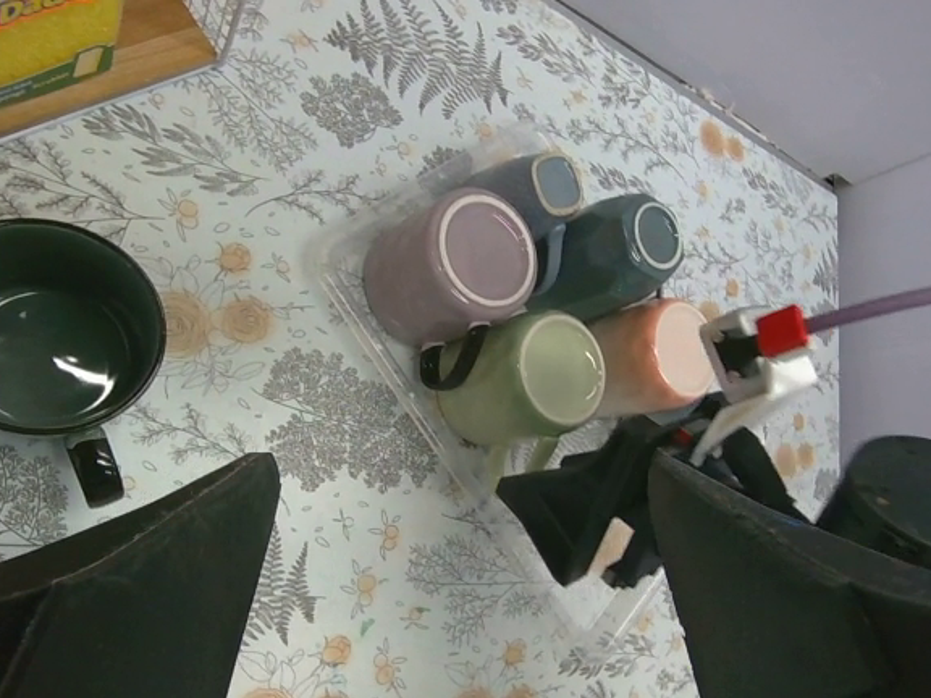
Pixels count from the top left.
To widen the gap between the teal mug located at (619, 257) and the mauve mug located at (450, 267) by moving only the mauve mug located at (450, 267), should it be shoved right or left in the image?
Left
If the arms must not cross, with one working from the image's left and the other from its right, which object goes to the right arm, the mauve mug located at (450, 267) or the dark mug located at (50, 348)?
The mauve mug
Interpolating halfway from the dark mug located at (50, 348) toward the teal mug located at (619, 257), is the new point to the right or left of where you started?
Right
